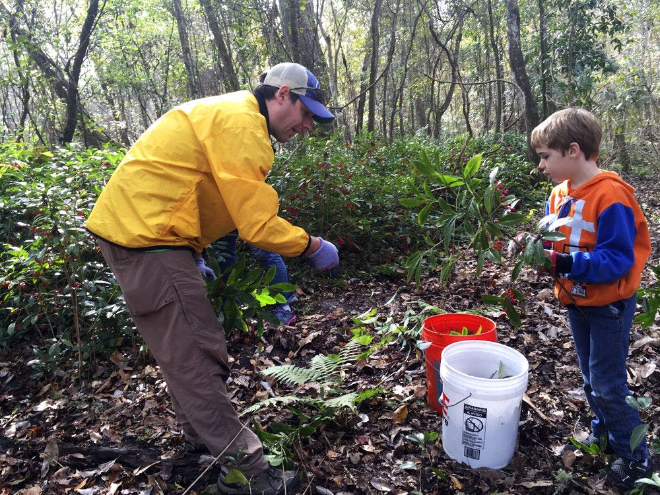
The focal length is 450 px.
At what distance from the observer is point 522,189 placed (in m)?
7.79

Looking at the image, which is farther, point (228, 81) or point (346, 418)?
point (228, 81)

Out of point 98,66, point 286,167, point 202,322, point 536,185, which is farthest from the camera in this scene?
point 98,66

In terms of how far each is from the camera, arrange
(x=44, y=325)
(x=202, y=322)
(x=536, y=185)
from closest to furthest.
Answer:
(x=202, y=322) → (x=44, y=325) → (x=536, y=185)

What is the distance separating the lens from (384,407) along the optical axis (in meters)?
2.72

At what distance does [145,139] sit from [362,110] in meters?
8.97

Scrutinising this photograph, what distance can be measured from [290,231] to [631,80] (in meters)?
11.8

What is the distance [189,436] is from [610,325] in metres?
2.14

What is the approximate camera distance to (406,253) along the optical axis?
549 centimetres

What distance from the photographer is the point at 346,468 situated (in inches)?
89.5

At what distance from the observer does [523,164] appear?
26.9ft

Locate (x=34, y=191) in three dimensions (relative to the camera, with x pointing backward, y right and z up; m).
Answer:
(-3.47, -2.29, 0.43)

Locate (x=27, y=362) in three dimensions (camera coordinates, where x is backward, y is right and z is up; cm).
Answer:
(-334, -226, -86)

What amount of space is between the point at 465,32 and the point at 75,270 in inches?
582

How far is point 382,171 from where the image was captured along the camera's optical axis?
6.74m

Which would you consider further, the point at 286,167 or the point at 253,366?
the point at 286,167

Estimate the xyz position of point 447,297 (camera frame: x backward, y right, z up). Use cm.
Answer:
(-436, 115, -49)

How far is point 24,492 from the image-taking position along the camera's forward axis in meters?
2.20

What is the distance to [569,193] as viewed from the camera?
2.01m

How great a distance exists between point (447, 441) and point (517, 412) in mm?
396

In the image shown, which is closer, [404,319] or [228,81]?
[404,319]

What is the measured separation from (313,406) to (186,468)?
30.2 inches

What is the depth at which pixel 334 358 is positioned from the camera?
288cm
